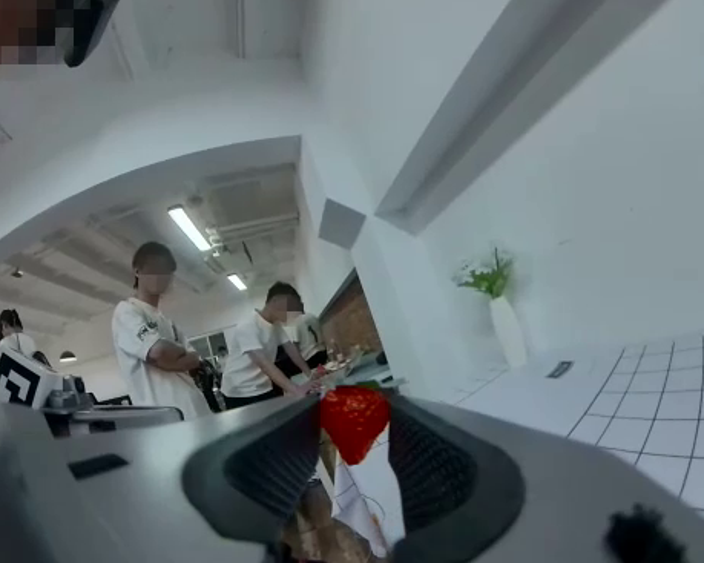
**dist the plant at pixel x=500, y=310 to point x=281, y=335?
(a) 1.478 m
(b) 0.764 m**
(a) 1.478 m

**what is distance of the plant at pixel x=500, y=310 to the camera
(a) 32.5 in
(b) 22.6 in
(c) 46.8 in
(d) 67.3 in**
(b) 22.6 in

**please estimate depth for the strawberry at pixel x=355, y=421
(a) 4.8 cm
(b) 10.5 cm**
(b) 10.5 cm

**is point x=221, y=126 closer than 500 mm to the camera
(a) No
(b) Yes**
(a) No

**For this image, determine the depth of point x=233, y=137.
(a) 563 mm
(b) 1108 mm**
(b) 1108 mm

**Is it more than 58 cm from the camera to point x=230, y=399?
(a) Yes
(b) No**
(a) Yes

